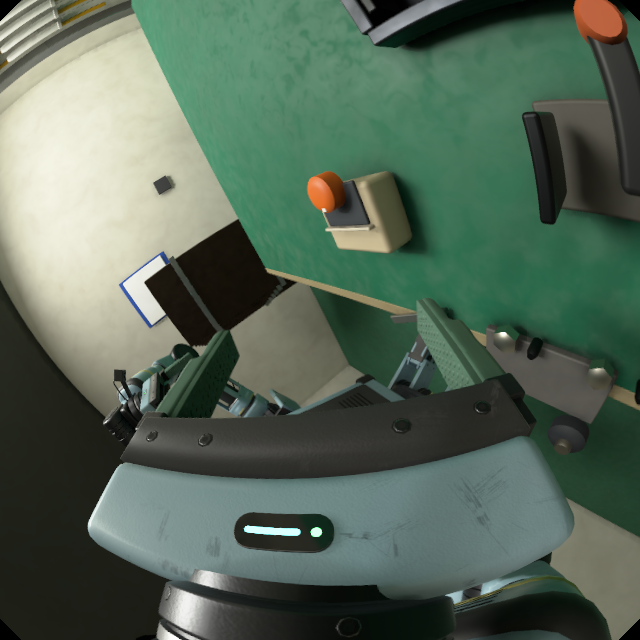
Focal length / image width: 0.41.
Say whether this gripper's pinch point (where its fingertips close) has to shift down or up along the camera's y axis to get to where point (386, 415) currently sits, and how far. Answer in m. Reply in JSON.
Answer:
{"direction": "down", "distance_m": 0.017}

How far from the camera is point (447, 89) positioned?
0.521 feet

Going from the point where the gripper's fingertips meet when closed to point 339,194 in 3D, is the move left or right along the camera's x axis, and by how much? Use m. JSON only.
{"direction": "right", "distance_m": 0.022}

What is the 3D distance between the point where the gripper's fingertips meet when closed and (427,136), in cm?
23.8

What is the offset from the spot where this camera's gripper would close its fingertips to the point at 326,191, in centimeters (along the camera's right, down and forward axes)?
(0.6, -15.9, 13.7)

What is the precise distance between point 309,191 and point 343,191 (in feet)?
0.15

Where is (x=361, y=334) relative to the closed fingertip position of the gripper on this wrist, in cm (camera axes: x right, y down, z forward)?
(46.5, 15.7, 278.7)

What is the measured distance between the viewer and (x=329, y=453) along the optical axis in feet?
0.17

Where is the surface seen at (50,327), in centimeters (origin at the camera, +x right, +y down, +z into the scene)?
(-288.0, 8.0, 176.1)

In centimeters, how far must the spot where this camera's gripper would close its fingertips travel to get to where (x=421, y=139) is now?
23.9

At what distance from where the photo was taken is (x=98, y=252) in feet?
6.33

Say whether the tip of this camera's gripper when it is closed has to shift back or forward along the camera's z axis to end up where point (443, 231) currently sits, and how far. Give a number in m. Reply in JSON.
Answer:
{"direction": "forward", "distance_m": 0.135}

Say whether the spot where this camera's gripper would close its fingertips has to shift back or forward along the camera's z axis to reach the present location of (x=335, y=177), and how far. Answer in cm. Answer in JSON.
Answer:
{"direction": "forward", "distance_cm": 13.8}

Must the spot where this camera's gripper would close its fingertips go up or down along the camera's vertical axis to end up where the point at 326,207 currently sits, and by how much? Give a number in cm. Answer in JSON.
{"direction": "up", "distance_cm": 14.7}

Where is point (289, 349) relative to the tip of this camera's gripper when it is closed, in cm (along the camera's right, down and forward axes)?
(-40.0, 37.9, 326.3)

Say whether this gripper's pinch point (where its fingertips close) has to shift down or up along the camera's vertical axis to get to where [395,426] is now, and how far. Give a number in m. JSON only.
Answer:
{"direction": "down", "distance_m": 0.019}

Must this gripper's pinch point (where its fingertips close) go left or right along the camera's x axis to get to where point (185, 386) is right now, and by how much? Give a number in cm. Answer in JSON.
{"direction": "left", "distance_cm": 6.3}

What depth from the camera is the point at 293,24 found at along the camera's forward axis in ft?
0.63

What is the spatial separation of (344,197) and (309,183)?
0.159 feet

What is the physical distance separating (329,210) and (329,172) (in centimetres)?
5.0
